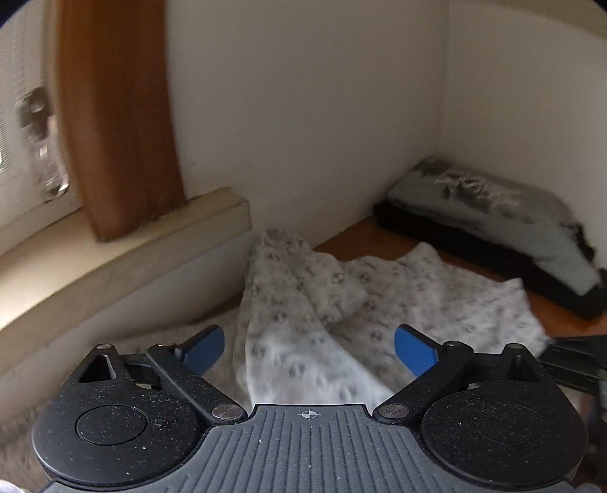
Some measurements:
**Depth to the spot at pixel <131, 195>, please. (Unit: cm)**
15.6

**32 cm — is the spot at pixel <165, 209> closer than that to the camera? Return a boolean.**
True

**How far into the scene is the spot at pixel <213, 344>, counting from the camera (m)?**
0.121

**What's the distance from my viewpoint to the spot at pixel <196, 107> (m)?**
0.169

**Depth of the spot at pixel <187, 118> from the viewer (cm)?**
16.7

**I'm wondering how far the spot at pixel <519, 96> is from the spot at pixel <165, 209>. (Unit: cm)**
64.2

